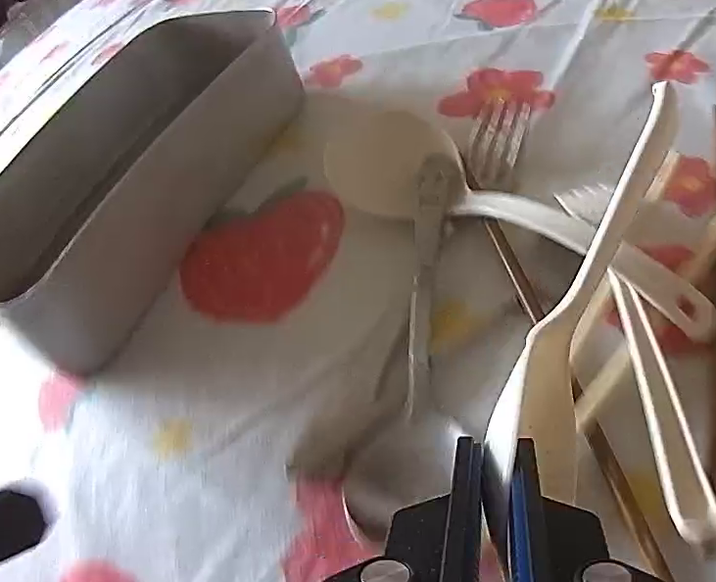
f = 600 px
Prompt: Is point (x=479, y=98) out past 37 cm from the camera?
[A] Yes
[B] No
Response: B

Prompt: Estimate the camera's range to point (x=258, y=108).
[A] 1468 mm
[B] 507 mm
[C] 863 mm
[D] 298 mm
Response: D

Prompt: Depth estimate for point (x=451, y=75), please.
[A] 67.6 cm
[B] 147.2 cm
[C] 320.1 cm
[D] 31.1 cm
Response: D

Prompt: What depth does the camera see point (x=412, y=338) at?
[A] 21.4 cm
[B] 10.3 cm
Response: A

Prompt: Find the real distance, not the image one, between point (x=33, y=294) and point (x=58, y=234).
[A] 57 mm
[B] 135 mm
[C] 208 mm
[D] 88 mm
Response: B

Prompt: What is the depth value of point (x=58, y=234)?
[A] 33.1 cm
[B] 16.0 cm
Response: A

